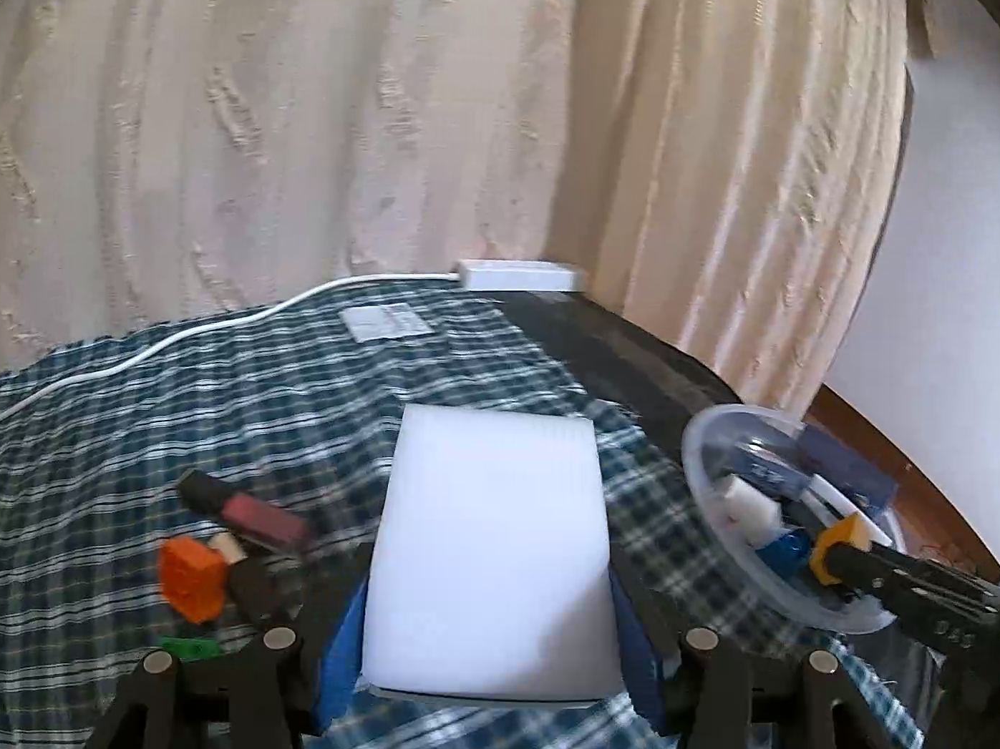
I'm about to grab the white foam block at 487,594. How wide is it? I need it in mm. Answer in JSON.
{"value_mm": 58}
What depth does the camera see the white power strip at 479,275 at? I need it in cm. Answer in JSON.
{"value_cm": 51.7}
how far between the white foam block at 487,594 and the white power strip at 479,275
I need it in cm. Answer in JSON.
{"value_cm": 48.3}
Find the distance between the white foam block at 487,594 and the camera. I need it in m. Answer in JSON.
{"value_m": 0.096}
